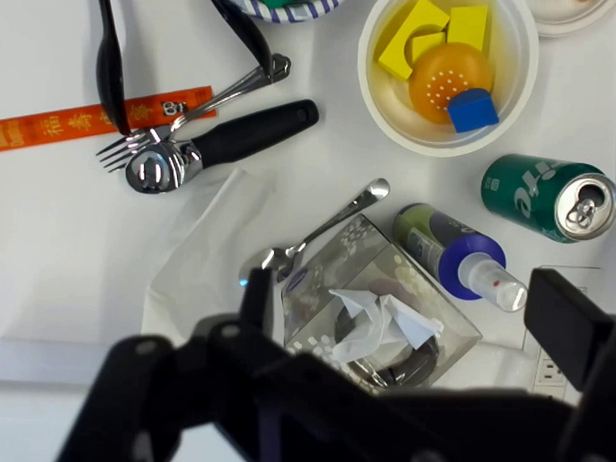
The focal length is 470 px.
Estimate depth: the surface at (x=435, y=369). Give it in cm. It's roughly 37.1 cm from the lens.
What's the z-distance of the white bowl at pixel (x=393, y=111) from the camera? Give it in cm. Approximately 43.8 cm.
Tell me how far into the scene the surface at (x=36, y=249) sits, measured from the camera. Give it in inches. Close to 17.9 in.
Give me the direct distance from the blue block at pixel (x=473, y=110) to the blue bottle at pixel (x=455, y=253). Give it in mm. Estimated: 136 mm.
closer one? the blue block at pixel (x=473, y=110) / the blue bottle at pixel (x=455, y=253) I'd say the blue bottle.
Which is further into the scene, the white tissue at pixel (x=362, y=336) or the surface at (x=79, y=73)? That's the surface at (x=79, y=73).
